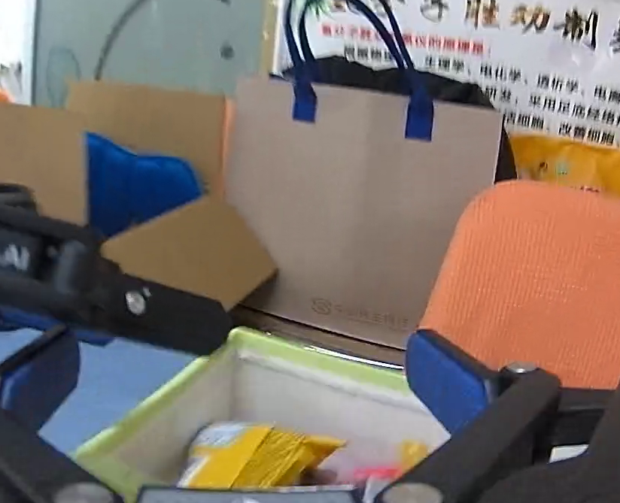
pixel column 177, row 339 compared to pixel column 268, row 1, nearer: pixel column 177, row 339
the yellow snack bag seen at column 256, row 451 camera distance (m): 0.31
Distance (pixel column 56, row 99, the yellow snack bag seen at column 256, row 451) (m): 1.46
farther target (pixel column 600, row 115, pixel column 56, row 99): pixel column 56, row 99
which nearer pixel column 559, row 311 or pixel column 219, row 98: pixel column 559, row 311
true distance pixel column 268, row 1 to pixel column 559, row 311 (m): 0.82
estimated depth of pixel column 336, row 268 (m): 0.87
